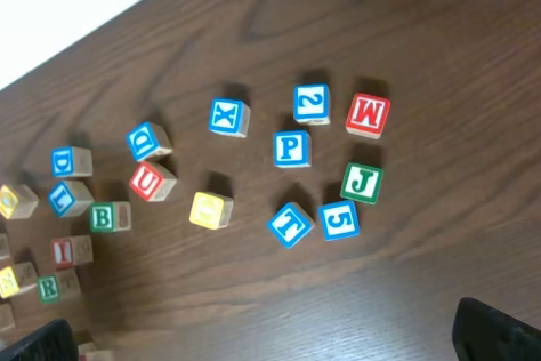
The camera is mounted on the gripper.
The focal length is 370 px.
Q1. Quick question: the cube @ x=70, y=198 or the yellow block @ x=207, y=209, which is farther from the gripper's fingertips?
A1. The cube

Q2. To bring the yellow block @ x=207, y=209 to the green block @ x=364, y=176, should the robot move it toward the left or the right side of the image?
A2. Right

